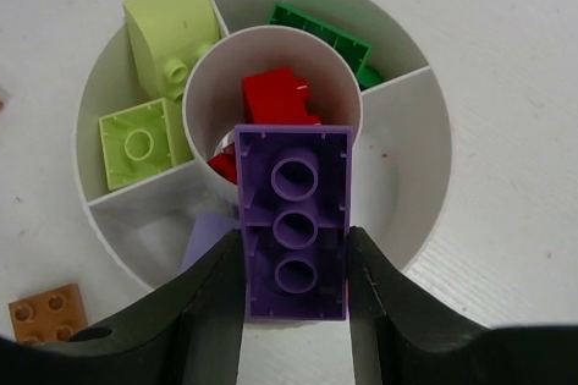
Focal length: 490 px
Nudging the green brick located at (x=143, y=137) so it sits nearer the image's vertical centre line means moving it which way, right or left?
right
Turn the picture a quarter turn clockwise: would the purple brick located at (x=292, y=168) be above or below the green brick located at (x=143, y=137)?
below
